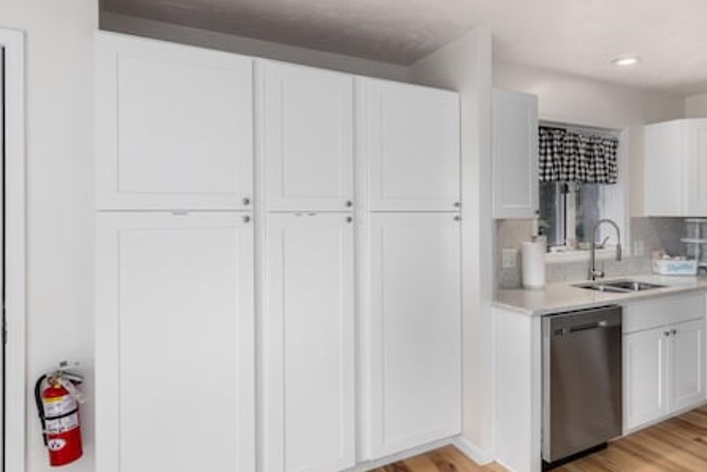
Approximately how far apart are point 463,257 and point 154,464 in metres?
1.77

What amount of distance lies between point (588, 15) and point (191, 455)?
2.81m

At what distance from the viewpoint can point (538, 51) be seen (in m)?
2.81

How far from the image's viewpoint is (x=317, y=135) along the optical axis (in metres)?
2.30

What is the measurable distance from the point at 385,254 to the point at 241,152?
35.4 inches

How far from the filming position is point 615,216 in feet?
12.0

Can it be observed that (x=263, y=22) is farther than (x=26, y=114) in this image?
Yes

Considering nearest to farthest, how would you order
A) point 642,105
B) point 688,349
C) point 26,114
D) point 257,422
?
point 26,114, point 257,422, point 688,349, point 642,105

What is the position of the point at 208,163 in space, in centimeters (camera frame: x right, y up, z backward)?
(-62, 32, -209)

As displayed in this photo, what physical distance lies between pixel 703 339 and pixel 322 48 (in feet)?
10.7

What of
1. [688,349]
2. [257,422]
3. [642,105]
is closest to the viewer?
[257,422]

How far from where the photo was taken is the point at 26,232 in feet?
6.40

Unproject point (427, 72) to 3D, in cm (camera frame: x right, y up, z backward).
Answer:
(48, 107, -293)

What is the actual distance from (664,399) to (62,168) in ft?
11.8

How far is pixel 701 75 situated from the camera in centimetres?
319

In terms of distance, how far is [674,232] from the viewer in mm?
3878

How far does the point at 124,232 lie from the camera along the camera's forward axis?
199cm

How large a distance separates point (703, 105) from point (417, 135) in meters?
3.07

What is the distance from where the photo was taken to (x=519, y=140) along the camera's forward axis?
2.67 meters

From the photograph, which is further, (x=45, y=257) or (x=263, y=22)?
(x=263, y=22)

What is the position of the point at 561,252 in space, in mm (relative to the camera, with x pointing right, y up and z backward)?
(1565, -122, -3377)

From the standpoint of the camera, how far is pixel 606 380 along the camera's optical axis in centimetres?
261

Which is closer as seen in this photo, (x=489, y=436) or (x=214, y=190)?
(x=214, y=190)
